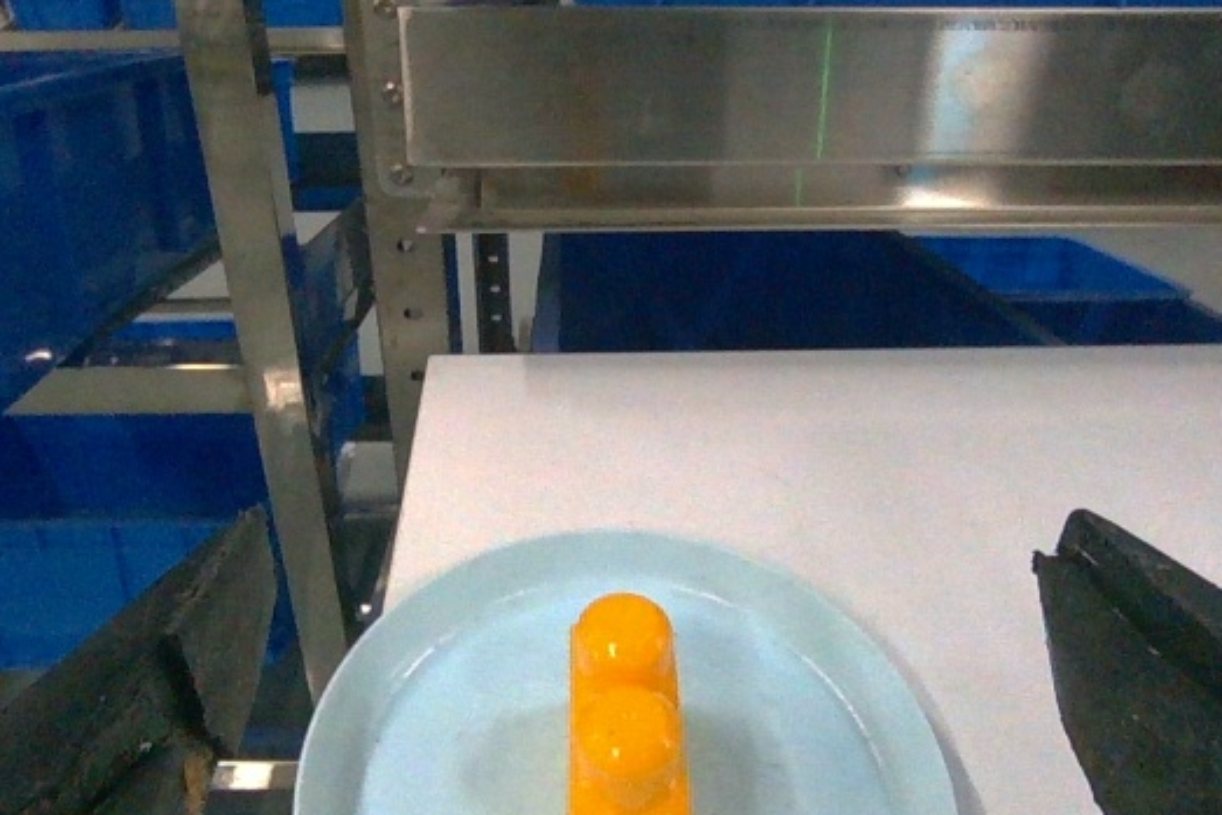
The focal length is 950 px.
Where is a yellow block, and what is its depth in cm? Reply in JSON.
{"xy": [627, 750], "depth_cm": 22.7}
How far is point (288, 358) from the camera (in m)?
0.609
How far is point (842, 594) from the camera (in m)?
0.345
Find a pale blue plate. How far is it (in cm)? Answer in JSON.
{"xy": [438, 750], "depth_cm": 28.7}
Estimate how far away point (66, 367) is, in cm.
61.9
